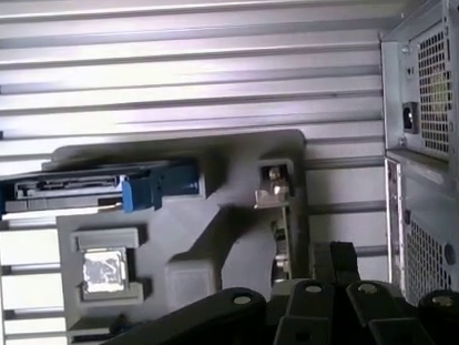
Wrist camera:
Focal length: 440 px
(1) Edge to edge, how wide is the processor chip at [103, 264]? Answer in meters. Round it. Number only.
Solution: 0.04
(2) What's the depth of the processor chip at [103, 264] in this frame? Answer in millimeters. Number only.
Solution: 364
